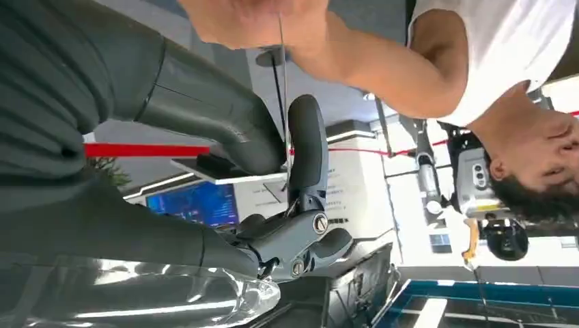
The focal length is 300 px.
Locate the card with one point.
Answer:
(285,101)

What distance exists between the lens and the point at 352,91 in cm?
398.9

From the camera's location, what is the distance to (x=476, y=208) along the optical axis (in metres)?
1.596

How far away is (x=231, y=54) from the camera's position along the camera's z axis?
1312mm
